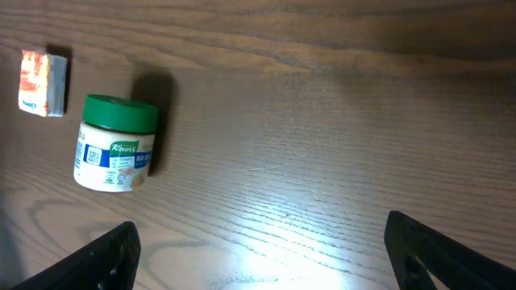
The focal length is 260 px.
What distance along the pointing axis separates the jaws from the jar located at (115, 141)? [cm] A rough figure will do. -> 14cm.
What's the lateral misalignment of the jar located at (115, 141) relative to the jaws? [cm] A rough figure will do. -> 12cm to the left.
